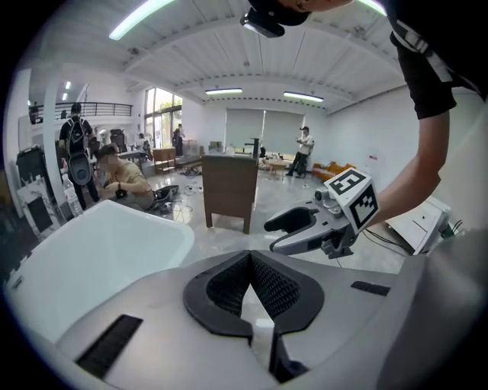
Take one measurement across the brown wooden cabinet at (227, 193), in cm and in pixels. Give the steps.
True span ≈ 48.9 cm
Opposite edges: (204, 193), (256, 195)
Apparent span = √((256 − 204)² + (195 − 193)²) = 52 px
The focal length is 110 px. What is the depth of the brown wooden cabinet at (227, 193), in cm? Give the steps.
Distance = focal length × true span / apparent span = 110 × 48.9 / 52 = 103.4 cm
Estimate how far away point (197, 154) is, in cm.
515.9
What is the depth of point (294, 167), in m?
4.238
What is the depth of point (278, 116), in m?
4.406
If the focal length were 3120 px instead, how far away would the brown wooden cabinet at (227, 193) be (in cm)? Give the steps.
Distance = focal length × true span / apparent span = 3120 × 48.9 / 52 = 2934.0 cm
